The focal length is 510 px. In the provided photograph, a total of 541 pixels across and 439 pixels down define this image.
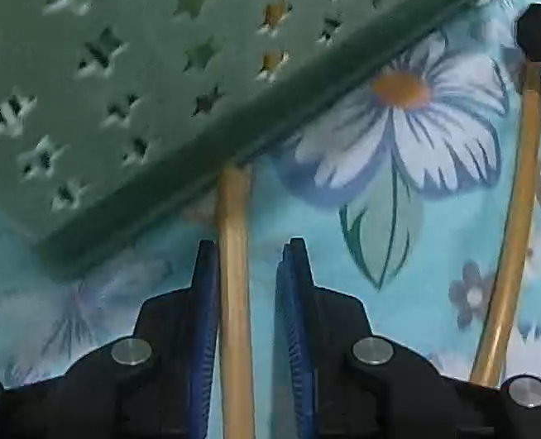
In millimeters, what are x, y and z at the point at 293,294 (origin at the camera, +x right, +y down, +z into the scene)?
(4, 15, 100)

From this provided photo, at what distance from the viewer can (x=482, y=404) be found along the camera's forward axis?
0.073 metres

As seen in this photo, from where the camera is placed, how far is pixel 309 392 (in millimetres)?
77

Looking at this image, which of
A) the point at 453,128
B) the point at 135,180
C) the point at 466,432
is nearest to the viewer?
the point at 466,432

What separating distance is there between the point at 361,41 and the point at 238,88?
0.043 meters

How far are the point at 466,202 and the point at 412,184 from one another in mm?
16

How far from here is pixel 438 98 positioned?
0.461 feet

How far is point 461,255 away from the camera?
0.414ft

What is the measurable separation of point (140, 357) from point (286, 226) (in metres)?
0.058

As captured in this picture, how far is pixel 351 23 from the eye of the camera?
0.123 metres

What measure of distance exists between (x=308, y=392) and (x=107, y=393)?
30mm

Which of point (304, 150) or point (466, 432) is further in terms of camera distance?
point (304, 150)

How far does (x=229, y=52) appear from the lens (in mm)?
99

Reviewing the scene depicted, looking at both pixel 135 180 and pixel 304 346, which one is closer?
pixel 304 346

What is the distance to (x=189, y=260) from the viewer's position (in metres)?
0.123

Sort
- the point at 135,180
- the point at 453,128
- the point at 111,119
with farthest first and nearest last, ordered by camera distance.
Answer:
the point at 453,128 > the point at 135,180 > the point at 111,119

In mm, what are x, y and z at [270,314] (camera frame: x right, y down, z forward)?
(0, 23, 120)

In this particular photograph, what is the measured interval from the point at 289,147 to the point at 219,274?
3.9 cm

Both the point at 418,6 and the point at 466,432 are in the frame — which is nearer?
the point at 466,432

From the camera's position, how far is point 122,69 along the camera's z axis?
8.1 cm

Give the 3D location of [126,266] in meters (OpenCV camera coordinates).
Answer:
(-0.035, 0.012, 0.122)

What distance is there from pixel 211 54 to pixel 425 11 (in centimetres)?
8.5

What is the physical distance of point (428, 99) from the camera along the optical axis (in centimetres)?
14.0
